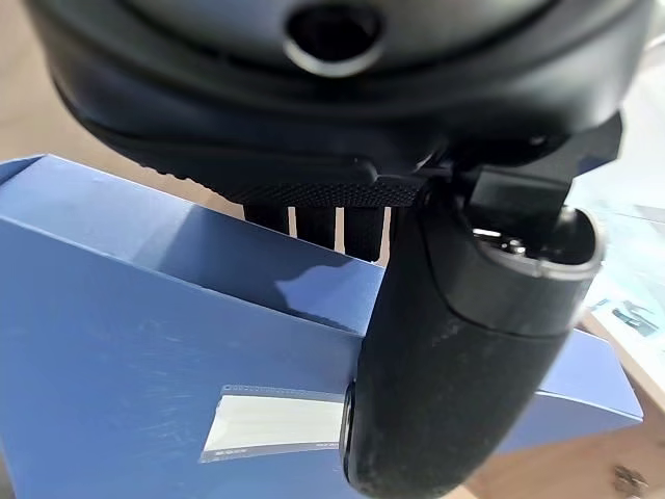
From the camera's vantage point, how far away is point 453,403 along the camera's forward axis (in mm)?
71

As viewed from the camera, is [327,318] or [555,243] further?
[327,318]

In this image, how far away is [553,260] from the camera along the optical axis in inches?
2.46

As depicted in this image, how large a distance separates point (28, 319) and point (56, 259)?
1.03 inches

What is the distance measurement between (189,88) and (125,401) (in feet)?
0.369

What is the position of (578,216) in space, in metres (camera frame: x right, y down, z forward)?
(0.047, -0.009, 0.064)

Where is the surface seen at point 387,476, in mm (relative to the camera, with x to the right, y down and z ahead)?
(11, 60, 88)

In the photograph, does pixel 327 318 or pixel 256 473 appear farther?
pixel 256 473

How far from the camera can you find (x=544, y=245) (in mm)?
63

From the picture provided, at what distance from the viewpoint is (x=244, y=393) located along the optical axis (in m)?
0.110

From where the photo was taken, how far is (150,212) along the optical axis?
96 mm

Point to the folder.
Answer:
(157, 344)

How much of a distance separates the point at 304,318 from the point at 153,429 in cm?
7.9

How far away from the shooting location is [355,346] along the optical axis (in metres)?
0.100

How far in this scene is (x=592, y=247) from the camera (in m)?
0.059

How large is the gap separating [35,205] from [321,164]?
8.4 cm

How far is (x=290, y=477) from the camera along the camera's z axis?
0.471 ft

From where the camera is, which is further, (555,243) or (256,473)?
(256,473)
